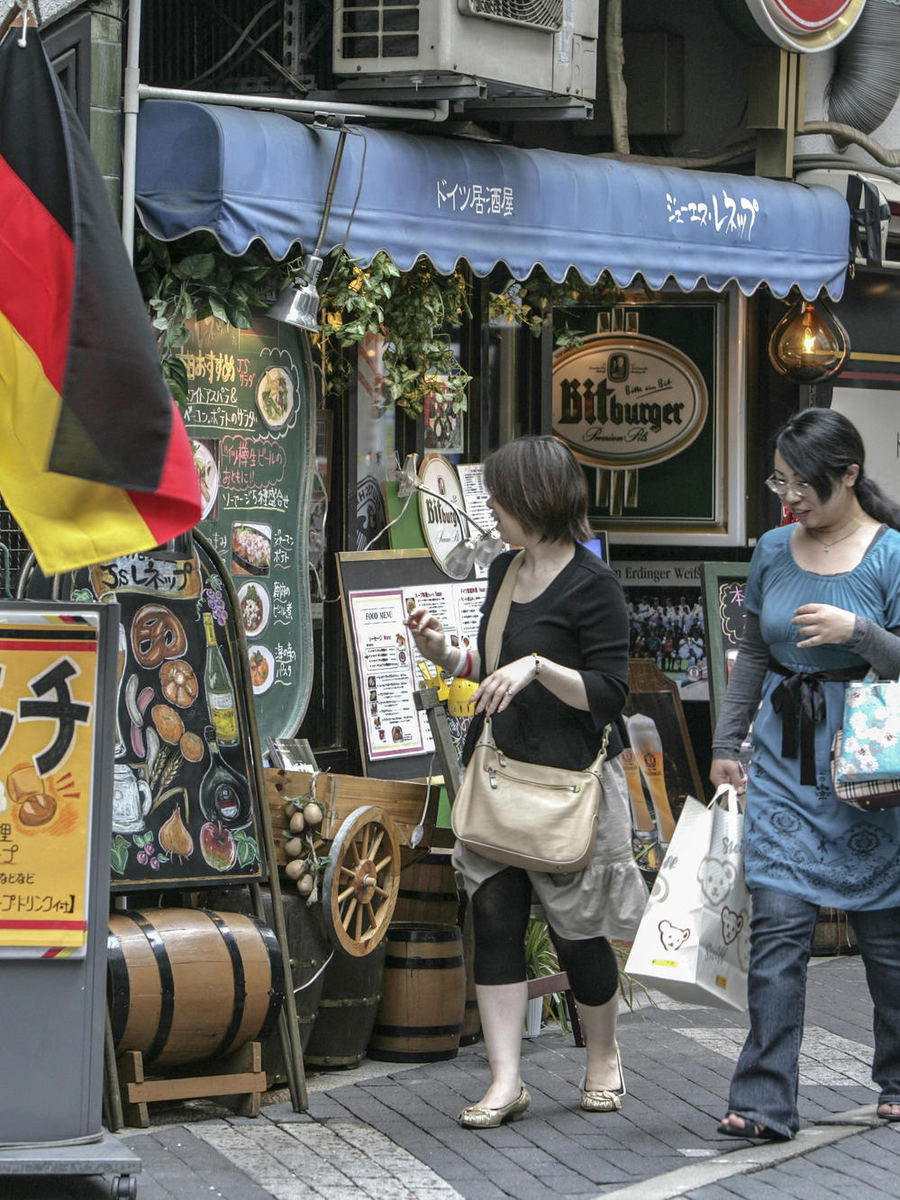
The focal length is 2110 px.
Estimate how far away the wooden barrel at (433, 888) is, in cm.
694.1
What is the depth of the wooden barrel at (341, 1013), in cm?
672.3
